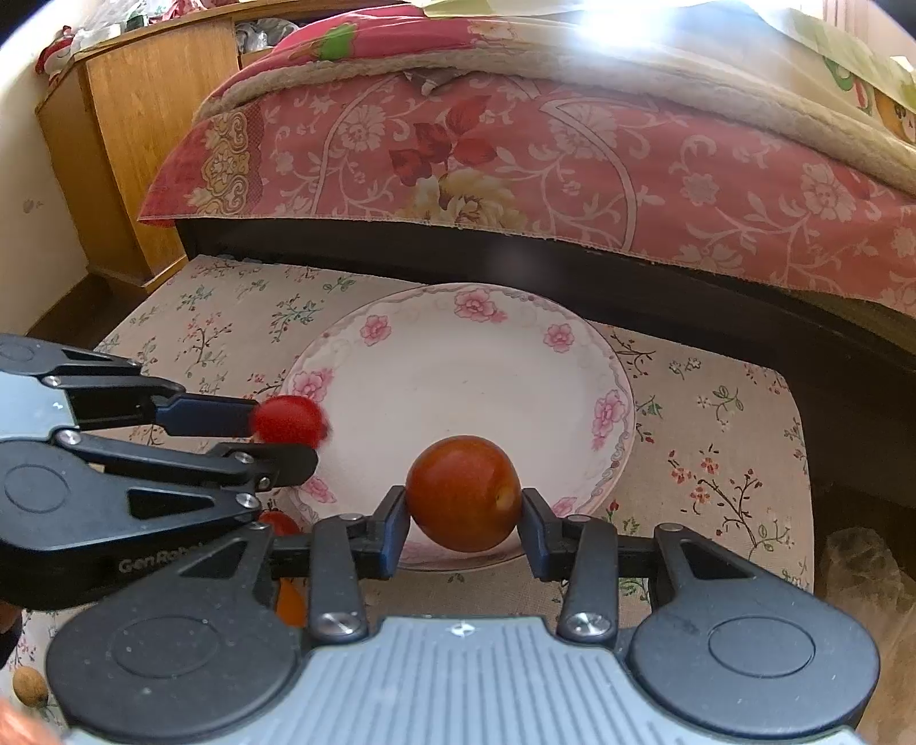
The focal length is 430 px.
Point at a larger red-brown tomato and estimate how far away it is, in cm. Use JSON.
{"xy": [462, 485], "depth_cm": 12.2}
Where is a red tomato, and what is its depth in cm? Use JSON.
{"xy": [281, 417], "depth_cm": 17.1}
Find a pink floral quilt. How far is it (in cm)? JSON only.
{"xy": [653, 179], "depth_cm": 21.3}
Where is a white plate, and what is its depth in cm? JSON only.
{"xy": [421, 365], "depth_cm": 25.6}
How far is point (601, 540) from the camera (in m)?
0.087
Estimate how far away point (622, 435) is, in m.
0.183
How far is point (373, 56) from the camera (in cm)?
22.9
